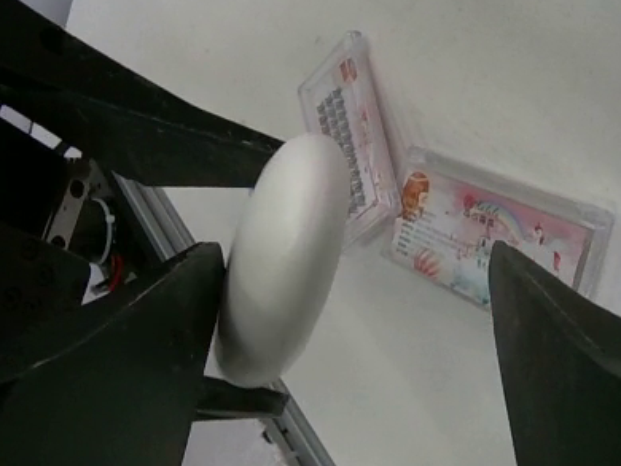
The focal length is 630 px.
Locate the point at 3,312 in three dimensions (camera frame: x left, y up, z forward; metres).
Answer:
(0.085, -0.022, 0.186)

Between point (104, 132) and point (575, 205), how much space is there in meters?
0.19

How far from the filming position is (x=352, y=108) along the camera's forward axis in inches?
14.52

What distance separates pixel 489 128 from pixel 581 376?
240 millimetres

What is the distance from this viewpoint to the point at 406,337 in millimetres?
346

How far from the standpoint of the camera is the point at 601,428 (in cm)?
7.1

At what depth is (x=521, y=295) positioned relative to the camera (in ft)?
0.36

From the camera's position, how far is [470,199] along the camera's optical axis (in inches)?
11.56

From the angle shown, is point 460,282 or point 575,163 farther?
point 460,282

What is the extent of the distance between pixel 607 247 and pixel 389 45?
0.563 feet

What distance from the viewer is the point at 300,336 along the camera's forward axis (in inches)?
5.61

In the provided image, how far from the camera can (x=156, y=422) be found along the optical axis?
11.0 cm

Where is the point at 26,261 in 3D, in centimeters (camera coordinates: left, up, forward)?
(8.2, -0.8, 19.2)

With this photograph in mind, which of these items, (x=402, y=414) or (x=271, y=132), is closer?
(x=402, y=414)

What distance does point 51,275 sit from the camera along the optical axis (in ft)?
0.66

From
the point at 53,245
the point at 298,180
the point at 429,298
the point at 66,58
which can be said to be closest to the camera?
the point at 298,180

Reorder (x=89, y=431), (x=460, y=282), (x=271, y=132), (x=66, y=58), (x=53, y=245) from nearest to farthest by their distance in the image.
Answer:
(x=89, y=431) < (x=66, y=58) < (x=53, y=245) < (x=460, y=282) < (x=271, y=132)

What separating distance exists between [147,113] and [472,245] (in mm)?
176

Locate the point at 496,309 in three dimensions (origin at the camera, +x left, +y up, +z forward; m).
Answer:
(-0.041, -0.017, 0.136)

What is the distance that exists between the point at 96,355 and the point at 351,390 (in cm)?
31.0

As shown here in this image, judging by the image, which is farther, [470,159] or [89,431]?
[470,159]

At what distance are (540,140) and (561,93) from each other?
0.02 meters

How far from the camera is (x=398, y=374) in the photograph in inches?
13.86
